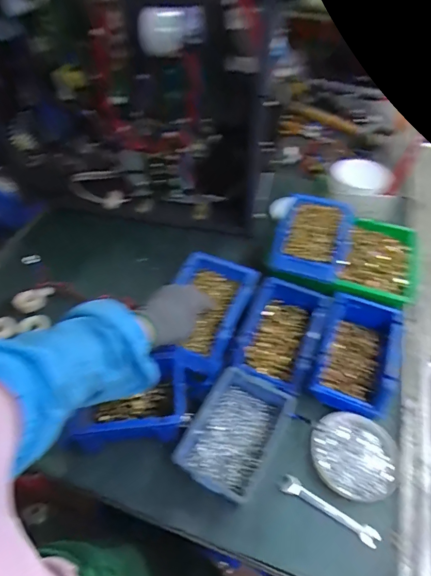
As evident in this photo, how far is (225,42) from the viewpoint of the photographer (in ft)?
1.78

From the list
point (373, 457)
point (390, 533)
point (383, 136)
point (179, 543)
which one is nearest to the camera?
point (390, 533)

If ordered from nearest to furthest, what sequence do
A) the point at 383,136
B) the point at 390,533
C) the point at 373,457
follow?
1. the point at 390,533
2. the point at 373,457
3. the point at 383,136

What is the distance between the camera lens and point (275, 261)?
2.039 feet

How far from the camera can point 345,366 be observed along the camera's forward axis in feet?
1.87

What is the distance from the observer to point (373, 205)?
2.294 ft

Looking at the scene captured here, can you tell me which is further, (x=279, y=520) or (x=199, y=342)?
(x=199, y=342)

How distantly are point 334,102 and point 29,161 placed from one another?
114.6 cm

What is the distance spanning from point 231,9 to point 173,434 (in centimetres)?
58.4

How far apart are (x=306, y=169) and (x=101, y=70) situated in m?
0.54

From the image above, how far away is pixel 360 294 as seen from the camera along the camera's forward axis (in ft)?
2.05

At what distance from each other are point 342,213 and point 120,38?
0.47 metres

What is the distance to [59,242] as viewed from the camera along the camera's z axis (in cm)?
78.4

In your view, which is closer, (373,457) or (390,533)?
(390,533)

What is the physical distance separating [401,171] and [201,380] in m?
0.52

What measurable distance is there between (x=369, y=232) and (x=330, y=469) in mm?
422

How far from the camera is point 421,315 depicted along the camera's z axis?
66.7 cm

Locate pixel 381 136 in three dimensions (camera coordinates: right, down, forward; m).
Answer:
(0.454, -0.415, 1.029)

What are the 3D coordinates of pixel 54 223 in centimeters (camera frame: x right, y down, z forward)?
(-33.7, -13.4, 79.3)

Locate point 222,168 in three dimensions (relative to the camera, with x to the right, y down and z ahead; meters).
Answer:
(0.014, -0.229, 0.724)

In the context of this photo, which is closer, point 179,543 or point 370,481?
point 370,481

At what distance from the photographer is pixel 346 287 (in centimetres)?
62.4

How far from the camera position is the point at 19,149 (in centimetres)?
134.7
